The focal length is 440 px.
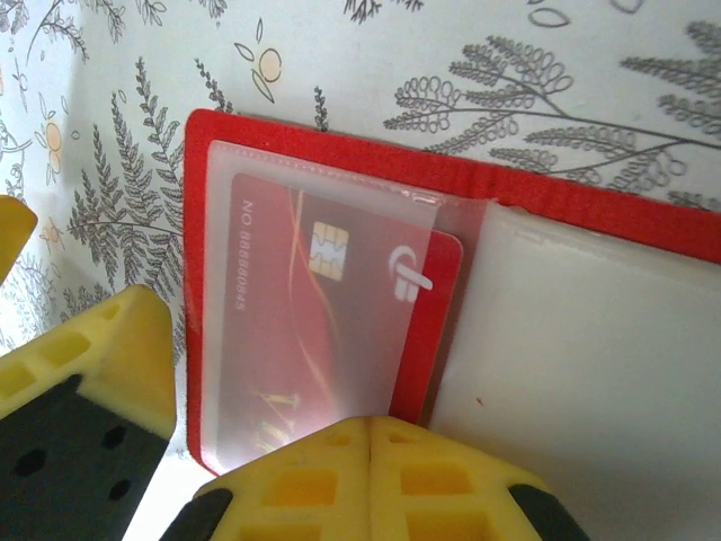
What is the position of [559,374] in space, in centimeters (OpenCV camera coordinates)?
(3.3, 1.7, 7.3)

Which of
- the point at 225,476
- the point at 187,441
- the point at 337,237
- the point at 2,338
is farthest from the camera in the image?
the point at 2,338

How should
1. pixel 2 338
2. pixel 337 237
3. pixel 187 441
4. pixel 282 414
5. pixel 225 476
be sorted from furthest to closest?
pixel 2 338, pixel 187 441, pixel 282 414, pixel 337 237, pixel 225 476

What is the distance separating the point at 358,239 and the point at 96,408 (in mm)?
72

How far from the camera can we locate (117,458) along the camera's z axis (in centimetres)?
10.9

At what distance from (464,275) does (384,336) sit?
22 mm

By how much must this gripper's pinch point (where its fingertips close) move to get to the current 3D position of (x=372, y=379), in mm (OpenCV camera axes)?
(1, -12, 2)

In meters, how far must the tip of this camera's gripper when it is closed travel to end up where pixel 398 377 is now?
0.01

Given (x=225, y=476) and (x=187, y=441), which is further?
(x=187, y=441)

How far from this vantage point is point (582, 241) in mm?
68

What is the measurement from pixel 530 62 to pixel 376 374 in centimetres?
6.5

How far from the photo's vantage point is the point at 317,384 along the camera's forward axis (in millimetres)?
104

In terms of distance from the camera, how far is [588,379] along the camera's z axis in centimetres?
7.1

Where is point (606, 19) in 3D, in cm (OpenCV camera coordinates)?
(3.6, -3.7, 6.4)

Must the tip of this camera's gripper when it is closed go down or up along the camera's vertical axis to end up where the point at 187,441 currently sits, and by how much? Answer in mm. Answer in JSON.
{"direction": "down", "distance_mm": 22}

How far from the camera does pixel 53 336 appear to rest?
0.356 ft

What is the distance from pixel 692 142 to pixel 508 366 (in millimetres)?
44

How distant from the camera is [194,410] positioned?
13.8 cm

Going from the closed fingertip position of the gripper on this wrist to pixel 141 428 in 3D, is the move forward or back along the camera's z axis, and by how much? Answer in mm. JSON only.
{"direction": "forward", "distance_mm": 19}

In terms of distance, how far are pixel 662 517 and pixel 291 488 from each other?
59 mm

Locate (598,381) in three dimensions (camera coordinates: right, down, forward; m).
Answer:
(0.038, 0.018, 0.070)

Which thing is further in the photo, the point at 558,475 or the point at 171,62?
the point at 171,62

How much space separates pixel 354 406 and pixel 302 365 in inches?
0.63

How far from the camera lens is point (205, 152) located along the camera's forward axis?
0.11 m

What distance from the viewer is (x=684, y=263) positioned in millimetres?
62

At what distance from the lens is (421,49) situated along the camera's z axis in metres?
0.08

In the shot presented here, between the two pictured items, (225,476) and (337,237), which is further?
(337,237)
